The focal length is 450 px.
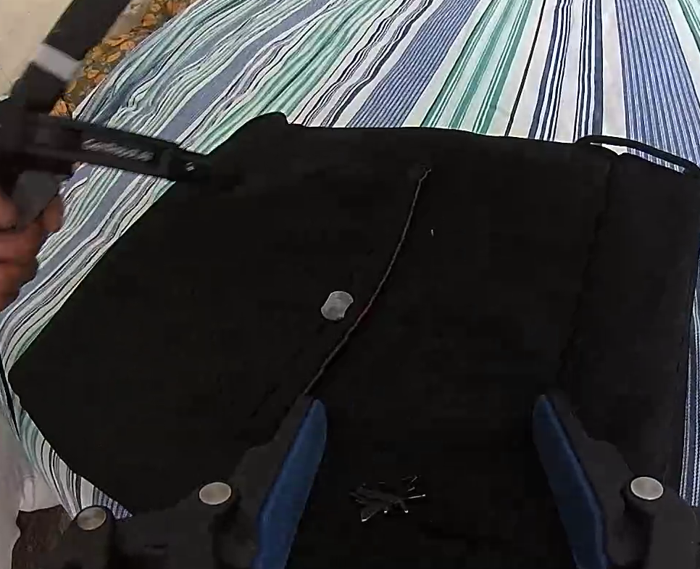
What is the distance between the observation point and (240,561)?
0.064 m

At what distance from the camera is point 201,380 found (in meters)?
0.177

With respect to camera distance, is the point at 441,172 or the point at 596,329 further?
the point at 441,172

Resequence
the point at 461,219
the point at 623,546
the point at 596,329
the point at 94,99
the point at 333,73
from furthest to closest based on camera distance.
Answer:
the point at 94,99 → the point at 333,73 → the point at 461,219 → the point at 596,329 → the point at 623,546

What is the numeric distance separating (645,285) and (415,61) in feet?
1.005

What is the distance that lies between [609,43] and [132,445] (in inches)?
15.99

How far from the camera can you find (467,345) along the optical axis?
14.8 cm

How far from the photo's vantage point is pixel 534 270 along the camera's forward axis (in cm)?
15.4

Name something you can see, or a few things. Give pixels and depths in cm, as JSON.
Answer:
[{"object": "black pants", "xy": [456, 299], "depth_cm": 16.0}]

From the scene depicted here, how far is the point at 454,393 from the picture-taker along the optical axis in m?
0.139

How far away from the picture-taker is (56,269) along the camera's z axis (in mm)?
375

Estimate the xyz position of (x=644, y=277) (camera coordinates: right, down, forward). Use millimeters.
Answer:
(103, -3, 132)

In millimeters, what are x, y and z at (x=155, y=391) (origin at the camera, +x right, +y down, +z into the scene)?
(-88, 47, 183)

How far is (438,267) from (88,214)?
17.34 inches

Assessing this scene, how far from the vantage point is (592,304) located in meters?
0.135

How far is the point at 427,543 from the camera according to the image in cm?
11.3

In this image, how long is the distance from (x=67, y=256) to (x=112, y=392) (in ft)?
0.887

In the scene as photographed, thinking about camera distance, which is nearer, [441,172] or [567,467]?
[567,467]
